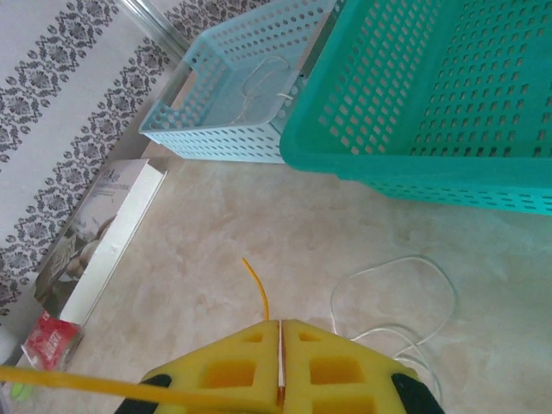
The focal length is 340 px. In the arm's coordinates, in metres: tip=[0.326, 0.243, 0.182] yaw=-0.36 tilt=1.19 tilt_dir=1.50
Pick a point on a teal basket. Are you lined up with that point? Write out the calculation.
Teal basket: at (424, 105)
Going straight down, the gripper lands at: (441, 405)
Offset right in the picture ≈ 0.058 m, ignoring height (the point only appears left of the landing spot because of the viewpoint)
Offset up in the picture ≈ 0.239 m
Picture right, in the arm's axes = (cos(yaw), sin(yaw)) = (cos(-0.36), sin(-0.36)) = (0.936, -0.352)
Picture up, in the arm's axes = (-sin(yaw), cos(yaw)) = (0.352, 0.936)
Move = offset right × picture right + offset up × picture up = 0.058 × (0.936, -0.352) + 0.239 × (0.352, 0.936) = (0.138, 0.203) m
New position = tip + move = (0.326, 0.243) + (0.138, 0.203) = (0.464, 0.446) m
Length of the move = √(0.138² + 0.203²) = 0.245 m
Lined up (within 0.02 m)? 0.245 ≥ 0.02, so no
